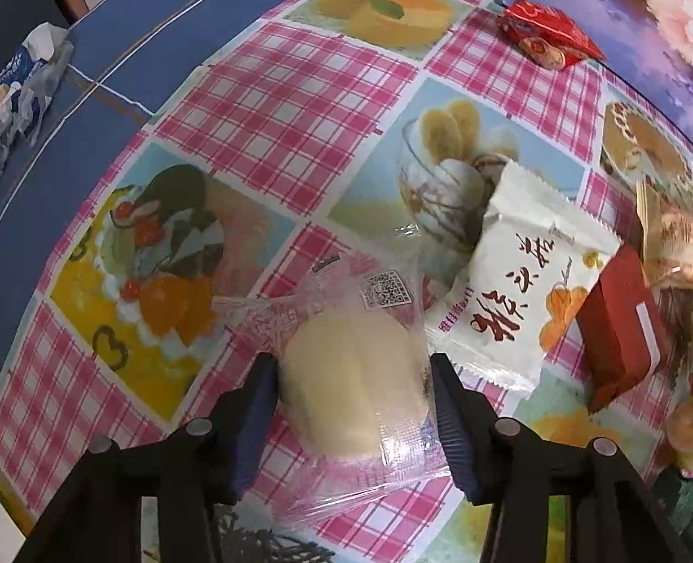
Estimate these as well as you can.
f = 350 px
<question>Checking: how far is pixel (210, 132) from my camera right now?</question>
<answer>17.5 centimetres</answer>
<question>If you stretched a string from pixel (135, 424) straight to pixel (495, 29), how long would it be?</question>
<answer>35.4 centimetres</answer>
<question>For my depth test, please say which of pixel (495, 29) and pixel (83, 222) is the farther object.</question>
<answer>pixel (495, 29)</answer>
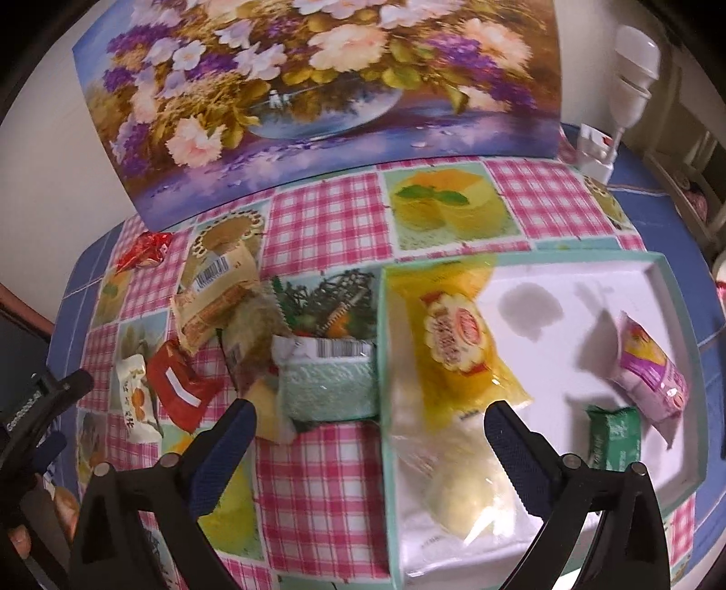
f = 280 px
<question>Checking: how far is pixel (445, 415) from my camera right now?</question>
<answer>14.7 centimetres</answer>
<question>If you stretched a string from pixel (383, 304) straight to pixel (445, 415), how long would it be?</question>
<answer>7.9 centimetres</answer>
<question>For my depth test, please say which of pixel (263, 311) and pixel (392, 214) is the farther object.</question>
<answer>pixel (392, 214)</answer>
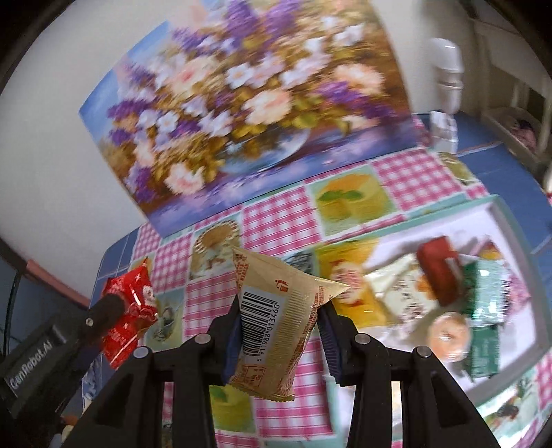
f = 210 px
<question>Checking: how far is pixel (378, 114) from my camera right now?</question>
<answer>27.7 centimetres</answer>
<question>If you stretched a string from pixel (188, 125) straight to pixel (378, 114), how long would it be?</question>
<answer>32.0 centimetres</answer>
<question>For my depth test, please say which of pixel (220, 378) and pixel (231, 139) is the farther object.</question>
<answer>pixel (231, 139)</answer>
